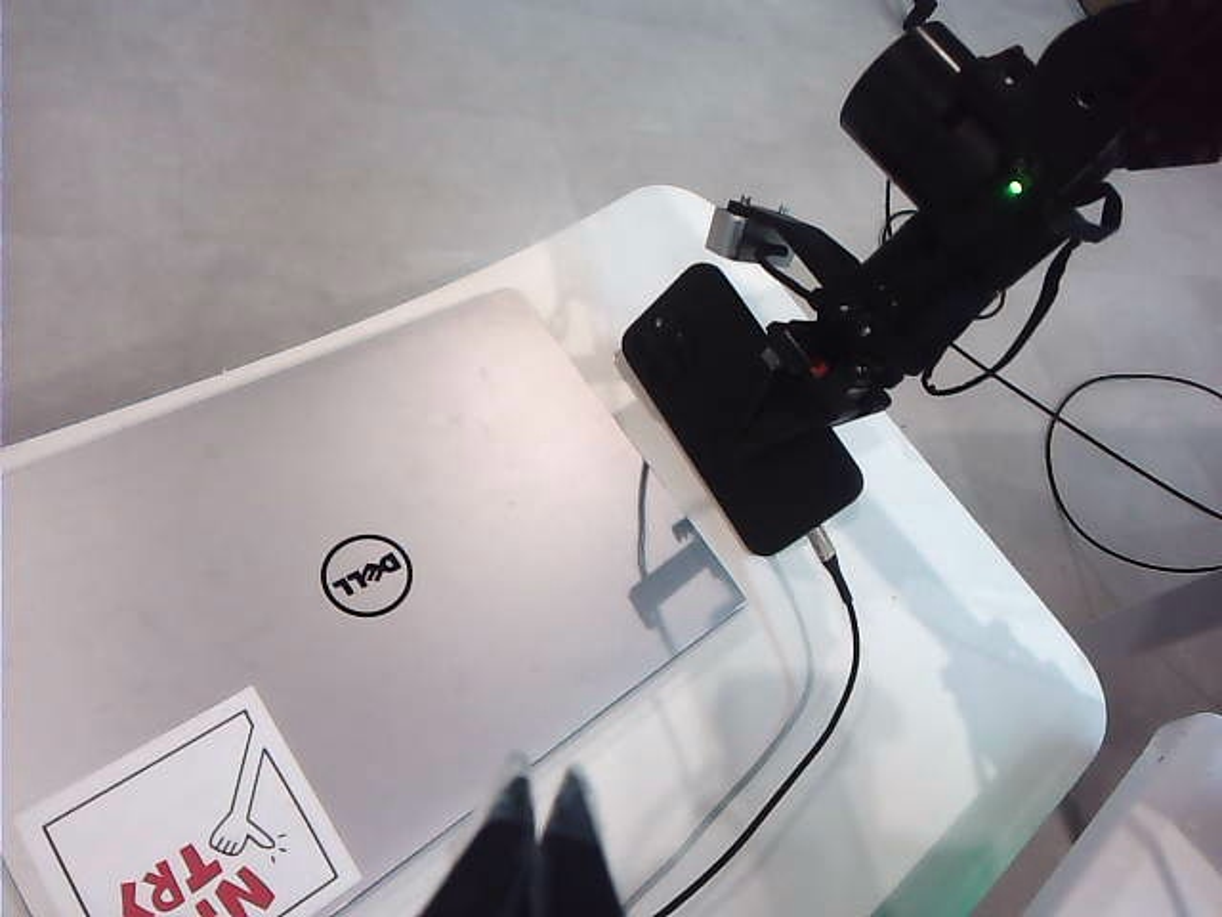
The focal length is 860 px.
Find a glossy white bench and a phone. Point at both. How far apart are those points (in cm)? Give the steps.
Glossy white bench: at (955, 707), depth ≈ 50.1 cm
Phone: at (736, 405), depth ≈ 49.6 cm
Difference across the image ≈ 21.5 cm
Depth difference = 50.1 − 49.6 = 0.5 cm
Straight-line distance = √(difference across the image² + depth difference²) = √(21.5² + 0.5²) = 21.5 cm
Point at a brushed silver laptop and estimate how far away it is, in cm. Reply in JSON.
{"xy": [384, 574], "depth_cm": 40.5}
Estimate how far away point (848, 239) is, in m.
1.758
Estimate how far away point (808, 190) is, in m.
1.793
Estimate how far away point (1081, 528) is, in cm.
156.2
